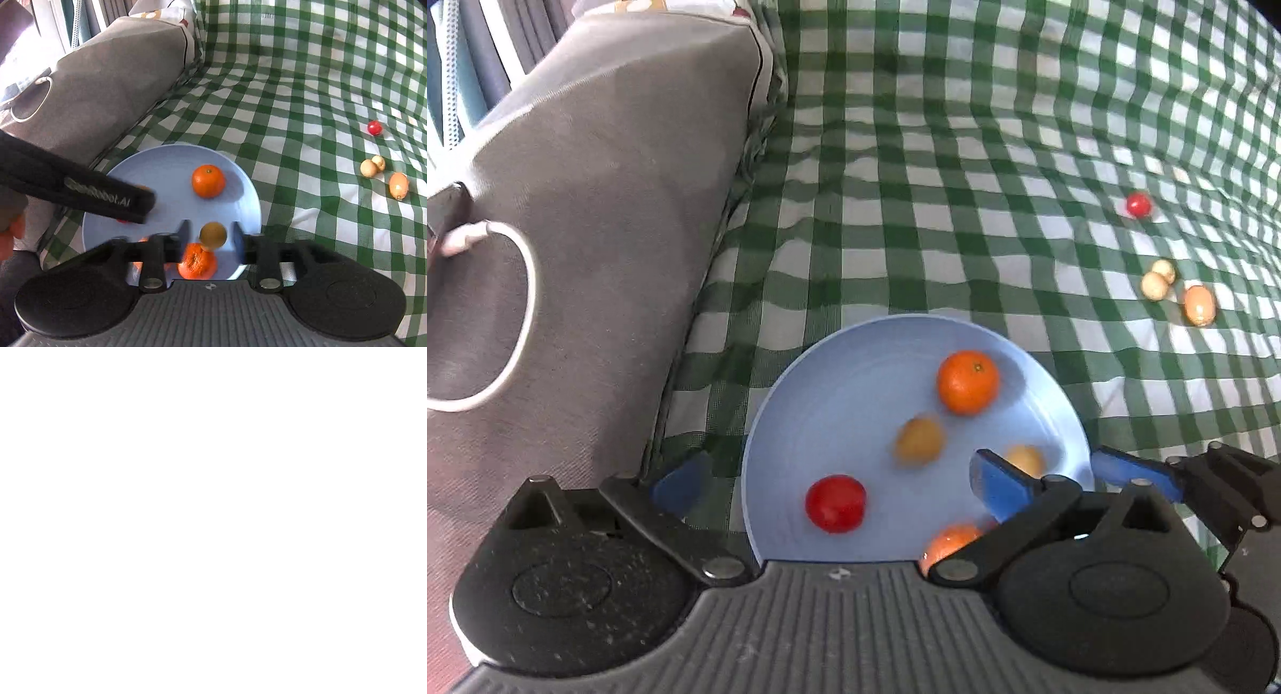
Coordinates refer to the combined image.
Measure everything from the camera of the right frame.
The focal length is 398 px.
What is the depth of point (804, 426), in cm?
21.4
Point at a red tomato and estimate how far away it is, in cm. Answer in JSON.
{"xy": [834, 503], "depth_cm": 18.4}
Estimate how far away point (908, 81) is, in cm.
39.4
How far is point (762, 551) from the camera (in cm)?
17.1
